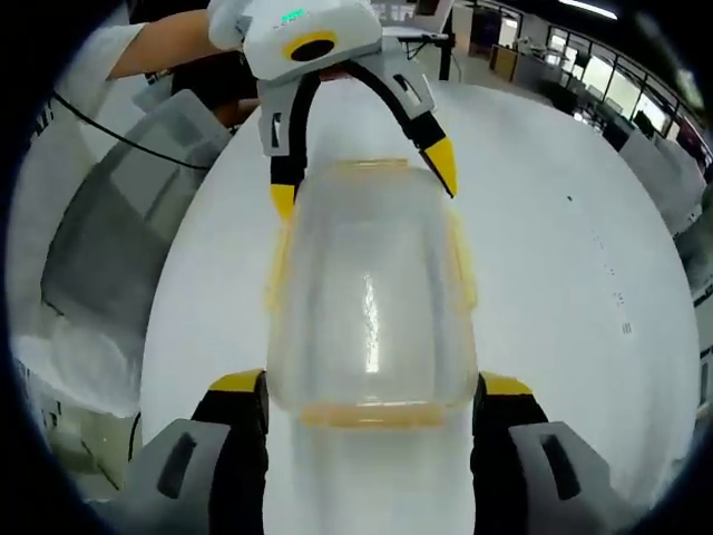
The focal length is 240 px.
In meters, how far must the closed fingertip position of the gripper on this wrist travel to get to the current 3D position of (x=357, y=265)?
0.06

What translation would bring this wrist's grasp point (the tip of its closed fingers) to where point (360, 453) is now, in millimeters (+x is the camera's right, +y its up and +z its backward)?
(-15, -82, -12)

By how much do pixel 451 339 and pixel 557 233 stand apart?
0.24m

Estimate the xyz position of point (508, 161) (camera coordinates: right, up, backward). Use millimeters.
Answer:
(223, 171, -288)

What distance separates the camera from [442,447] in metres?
0.14

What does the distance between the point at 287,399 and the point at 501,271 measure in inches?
8.26

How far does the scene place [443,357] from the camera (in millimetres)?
103

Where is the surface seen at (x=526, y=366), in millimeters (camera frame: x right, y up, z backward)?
(141, -83, -159)

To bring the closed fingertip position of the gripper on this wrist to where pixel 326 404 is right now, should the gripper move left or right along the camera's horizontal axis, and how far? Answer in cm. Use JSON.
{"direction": "left", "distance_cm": 2.9}

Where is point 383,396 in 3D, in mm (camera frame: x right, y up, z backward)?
(8, -57, -96)

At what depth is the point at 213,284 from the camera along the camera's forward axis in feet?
0.70

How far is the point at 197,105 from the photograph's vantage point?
0.28 m

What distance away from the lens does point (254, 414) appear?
6.8 centimetres

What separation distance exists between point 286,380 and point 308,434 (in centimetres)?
8.5

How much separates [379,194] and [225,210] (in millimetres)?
224

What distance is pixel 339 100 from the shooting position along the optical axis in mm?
409

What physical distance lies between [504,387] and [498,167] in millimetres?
313

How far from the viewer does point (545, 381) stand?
149mm

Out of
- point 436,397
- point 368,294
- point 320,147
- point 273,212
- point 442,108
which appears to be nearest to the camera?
point 436,397

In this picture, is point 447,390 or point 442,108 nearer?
point 447,390

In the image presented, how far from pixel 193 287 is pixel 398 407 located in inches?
9.64

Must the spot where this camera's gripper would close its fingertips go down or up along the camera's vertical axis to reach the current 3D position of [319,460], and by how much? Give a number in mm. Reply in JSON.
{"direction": "down", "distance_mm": 92}

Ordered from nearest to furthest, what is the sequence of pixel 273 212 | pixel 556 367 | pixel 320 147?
pixel 556 367 < pixel 273 212 < pixel 320 147

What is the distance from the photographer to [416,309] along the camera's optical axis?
0.12 meters

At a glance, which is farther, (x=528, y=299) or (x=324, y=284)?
(x=528, y=299)

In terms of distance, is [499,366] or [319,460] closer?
[319,460]

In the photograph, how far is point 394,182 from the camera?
6.38 inches
